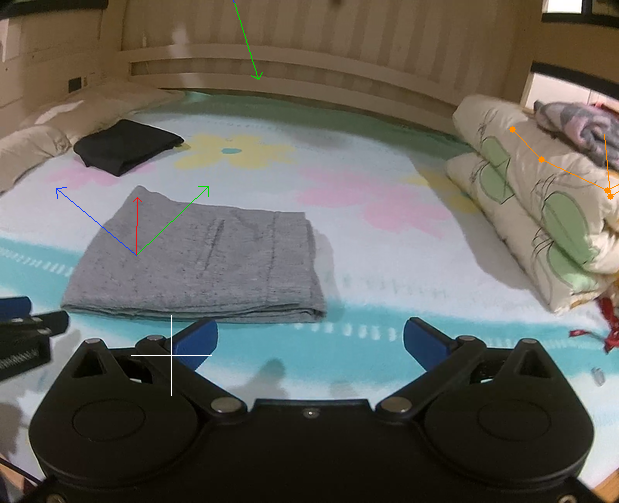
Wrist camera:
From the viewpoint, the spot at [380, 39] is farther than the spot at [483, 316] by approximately 47 cm.
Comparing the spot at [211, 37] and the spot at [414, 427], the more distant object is the spot at [211, 37].
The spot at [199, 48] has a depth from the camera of 84 cm.
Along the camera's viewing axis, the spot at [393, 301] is 34 cm out.
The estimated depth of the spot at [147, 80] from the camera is 89 cm.
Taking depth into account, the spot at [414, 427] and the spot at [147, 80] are 136 cm apart.
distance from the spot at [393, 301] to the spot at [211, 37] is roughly 114 cm
